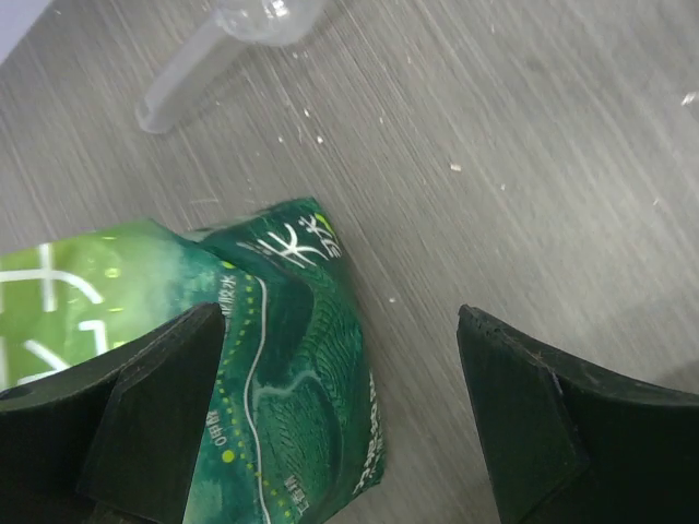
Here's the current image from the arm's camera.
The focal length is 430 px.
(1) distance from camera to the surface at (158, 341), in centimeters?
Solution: Approx. 10.4 cm.
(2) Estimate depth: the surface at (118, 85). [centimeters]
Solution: Approx. 35.5 cm.
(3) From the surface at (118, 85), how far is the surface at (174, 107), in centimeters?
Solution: Approx. 7.8 cm.
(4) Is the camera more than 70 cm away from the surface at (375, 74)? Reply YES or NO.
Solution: NO.
